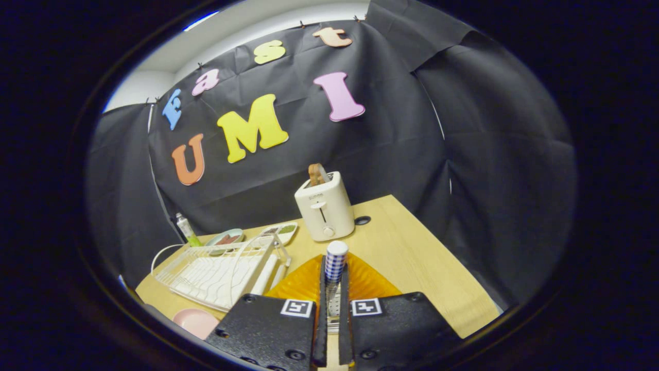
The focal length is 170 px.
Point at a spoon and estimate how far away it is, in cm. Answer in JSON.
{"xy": [335, 263], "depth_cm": 9.9}
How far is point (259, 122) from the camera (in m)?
0.669
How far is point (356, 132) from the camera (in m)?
0.694
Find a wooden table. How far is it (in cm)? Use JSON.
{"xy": [411, 257], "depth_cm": 26.7}
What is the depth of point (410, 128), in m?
0.670
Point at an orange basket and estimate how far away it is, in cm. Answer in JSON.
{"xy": [368, 280], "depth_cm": 9.4}
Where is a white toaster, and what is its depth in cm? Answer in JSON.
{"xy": [324, 206], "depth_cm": 39.6}
